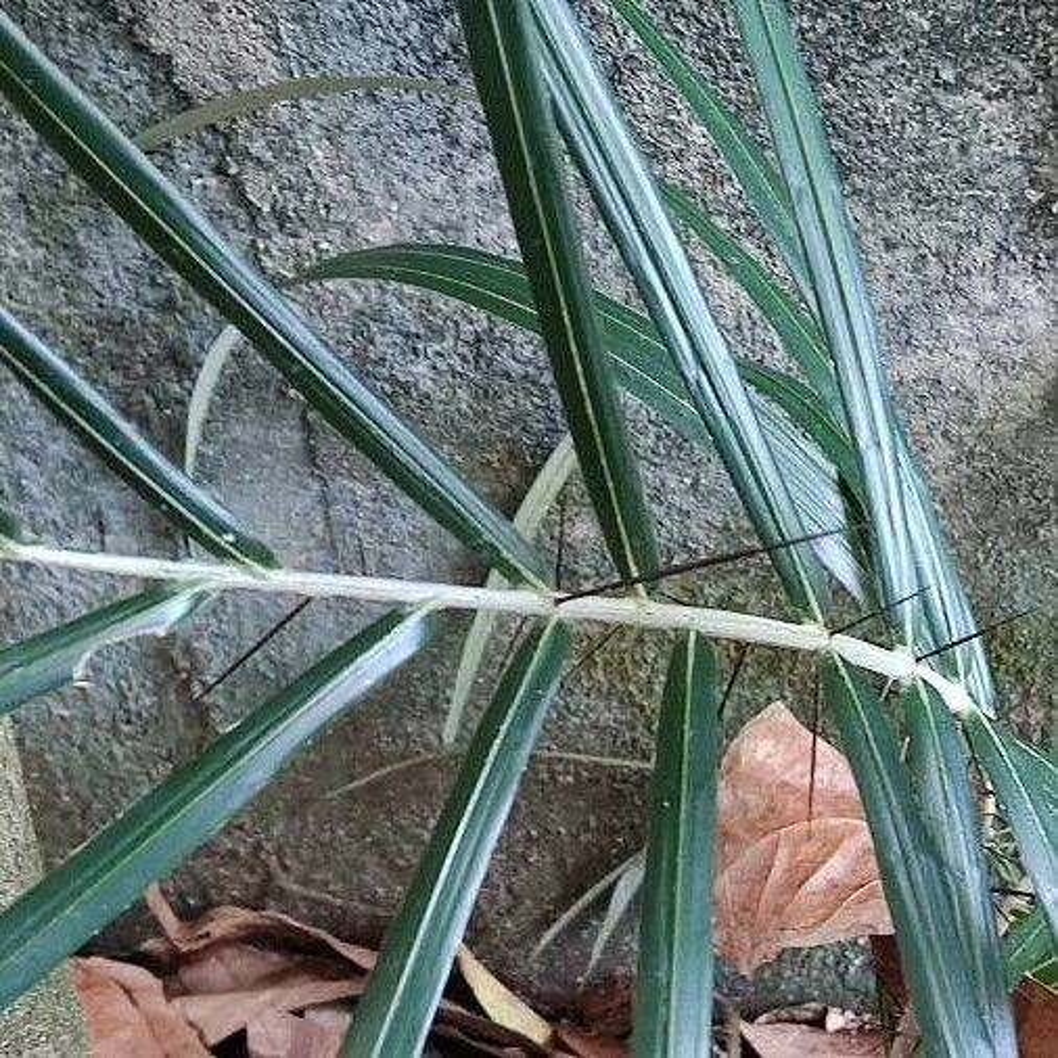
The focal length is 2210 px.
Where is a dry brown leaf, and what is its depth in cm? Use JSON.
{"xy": [791, 847], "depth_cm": 80.4}
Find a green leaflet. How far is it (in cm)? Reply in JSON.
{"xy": [645, 375], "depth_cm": 70.3}
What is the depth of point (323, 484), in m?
0.883
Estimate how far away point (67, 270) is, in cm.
83.7
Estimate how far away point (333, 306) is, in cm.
83.7
